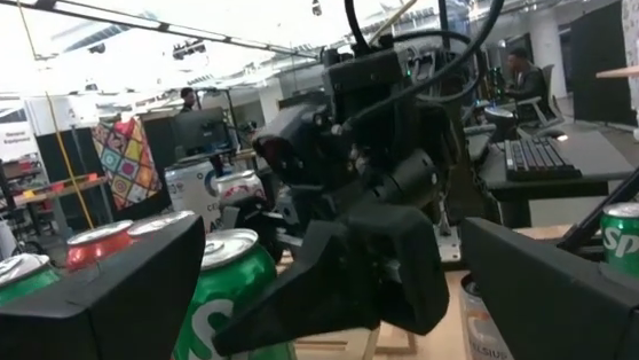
How far do the arm's fingertips sit from the green soda can located at (21, 274), in centimeters? Format: JSON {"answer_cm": 23.1}
How far is the red can located at (100, 242) laterally from where the fingertips are, in centimeters? Format: JSON Count right as positive. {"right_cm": -17.5}
How far must the jaws travel forward to reach the level of the red can located at (100, 242), in centimeters? Format: JSON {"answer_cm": 16.5}
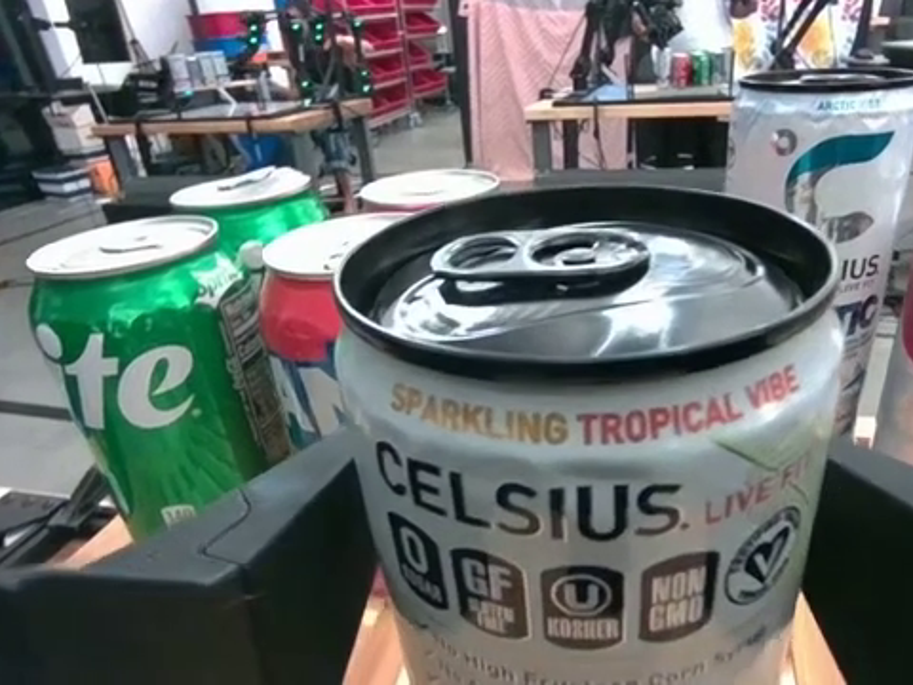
How far do the arm's fingertips sit from the green Sprite can located at (141, 301), in centimeters? Format: JSON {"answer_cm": 14.5}
How far is the lid located at (111, 250) laterally from where the fingertips are, in centimeters? Format: JSON Positive means right. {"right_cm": -14.0}
How far must the jaws travel forward to reach the level of the lid located at (111, 250), in centimeters? Format: JSON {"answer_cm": 9.0}
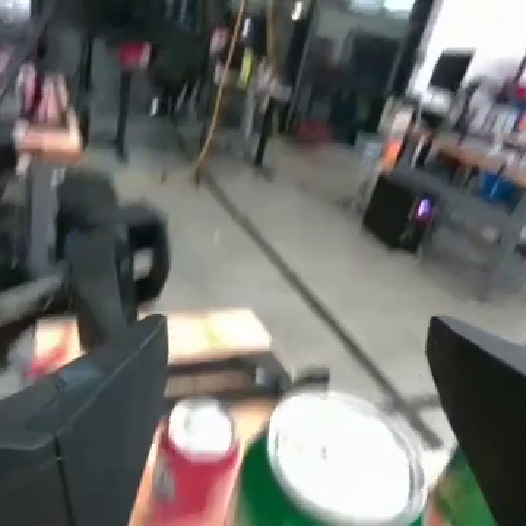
How far do the arm's fingertips sit from the red can located at (199, 447), in centimeters? Format: JSON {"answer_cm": 28.3}
